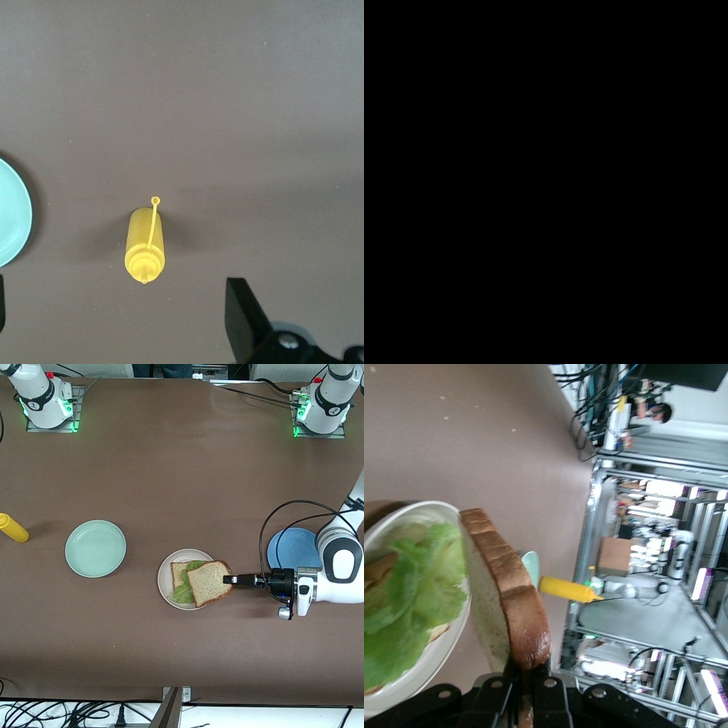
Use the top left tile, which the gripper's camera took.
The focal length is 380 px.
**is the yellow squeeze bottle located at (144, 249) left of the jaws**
No.

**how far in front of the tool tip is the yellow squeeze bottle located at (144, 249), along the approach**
Close to 27.4 centimeters.

